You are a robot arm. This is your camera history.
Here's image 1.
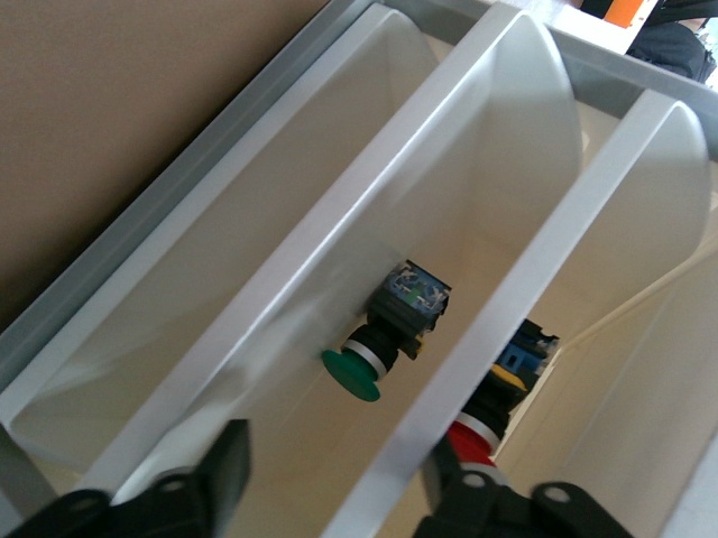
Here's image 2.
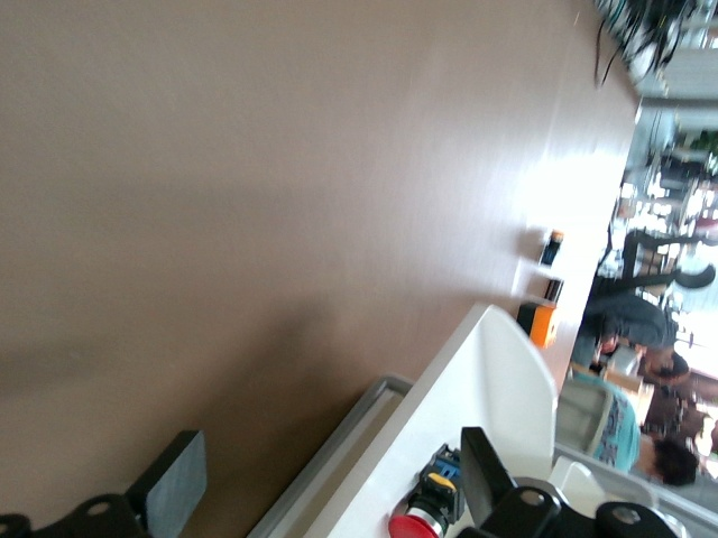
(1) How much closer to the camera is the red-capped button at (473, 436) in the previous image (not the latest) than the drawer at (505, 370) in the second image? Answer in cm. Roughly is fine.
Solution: 15cm
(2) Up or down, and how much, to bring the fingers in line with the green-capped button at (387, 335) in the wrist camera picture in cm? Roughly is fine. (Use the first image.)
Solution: up 2cm
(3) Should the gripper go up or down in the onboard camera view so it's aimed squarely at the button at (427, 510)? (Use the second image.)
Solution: down
